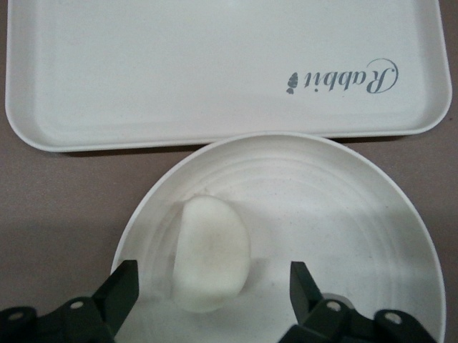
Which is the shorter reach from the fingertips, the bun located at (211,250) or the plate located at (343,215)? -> The bun is closer.
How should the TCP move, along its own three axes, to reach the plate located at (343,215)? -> Go 8.5 cm right, 3.3 cm up and 2.3 cm forward.
